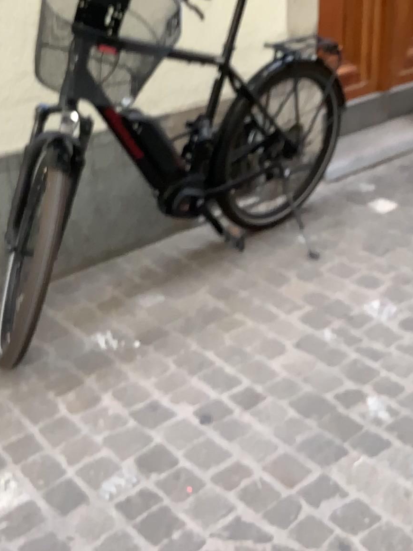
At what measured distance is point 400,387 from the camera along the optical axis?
217 centimetres

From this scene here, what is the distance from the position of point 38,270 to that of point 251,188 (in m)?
1.20

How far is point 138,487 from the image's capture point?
1.87 m

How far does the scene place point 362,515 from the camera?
5.77ft

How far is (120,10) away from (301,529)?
4.36ft

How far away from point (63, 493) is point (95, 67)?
1.06 m

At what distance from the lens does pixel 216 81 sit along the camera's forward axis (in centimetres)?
253

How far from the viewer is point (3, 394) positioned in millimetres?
2207

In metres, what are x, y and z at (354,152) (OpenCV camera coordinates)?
(0.75, -0.62, 3.85)

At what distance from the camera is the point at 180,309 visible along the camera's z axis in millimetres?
2576

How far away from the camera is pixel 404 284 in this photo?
105 inches

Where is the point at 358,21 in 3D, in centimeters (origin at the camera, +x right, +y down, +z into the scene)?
(77, -129, 385)

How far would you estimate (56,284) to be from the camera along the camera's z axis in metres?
2.70

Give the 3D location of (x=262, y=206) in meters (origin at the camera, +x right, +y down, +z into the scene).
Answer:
(0.23, -0.29, 3.17)

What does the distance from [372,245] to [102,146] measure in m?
1.09

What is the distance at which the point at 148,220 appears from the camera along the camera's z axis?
3.00 metres
